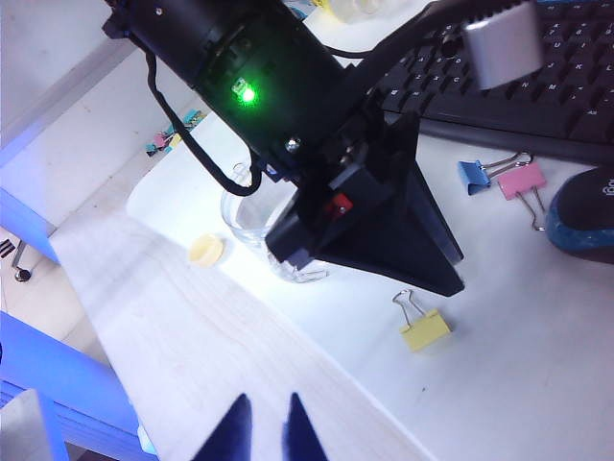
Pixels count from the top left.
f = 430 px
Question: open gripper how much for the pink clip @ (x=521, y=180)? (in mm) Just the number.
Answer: 17

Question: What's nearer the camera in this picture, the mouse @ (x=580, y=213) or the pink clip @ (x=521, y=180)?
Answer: mouse

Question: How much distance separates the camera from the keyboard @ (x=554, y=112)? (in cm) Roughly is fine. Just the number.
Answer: 29

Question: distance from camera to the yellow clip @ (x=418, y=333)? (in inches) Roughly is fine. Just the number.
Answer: 10

